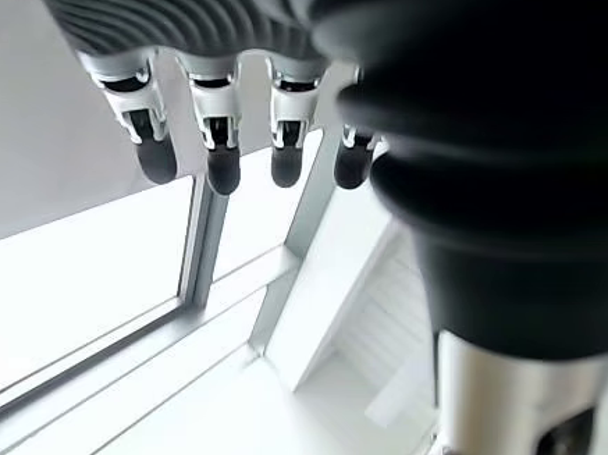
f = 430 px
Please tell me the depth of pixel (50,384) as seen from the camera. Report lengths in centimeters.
194 centimeters.

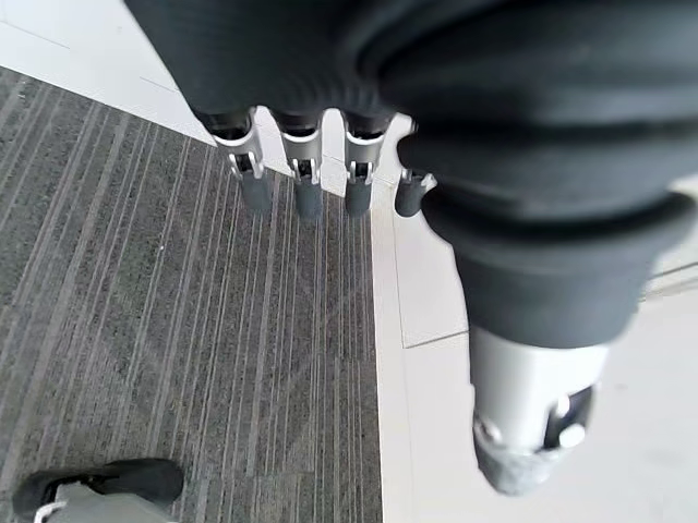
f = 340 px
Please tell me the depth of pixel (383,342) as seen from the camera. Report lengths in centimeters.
78 centimeters.

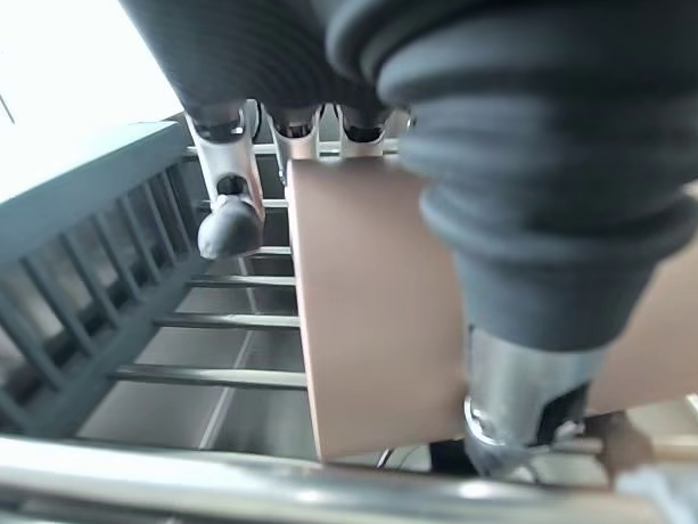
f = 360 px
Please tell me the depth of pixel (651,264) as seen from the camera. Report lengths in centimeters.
5 centimeters.

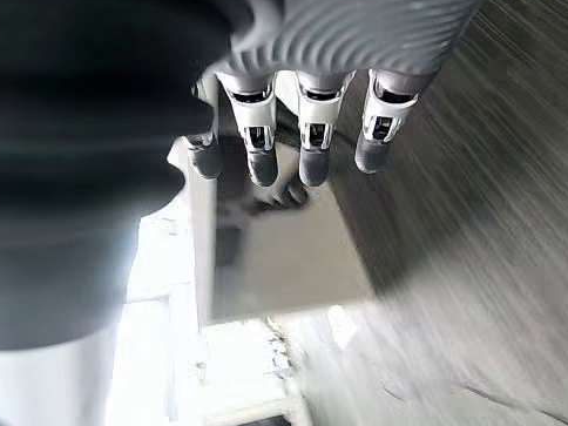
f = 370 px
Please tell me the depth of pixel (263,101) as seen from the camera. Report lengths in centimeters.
15 centimeters.

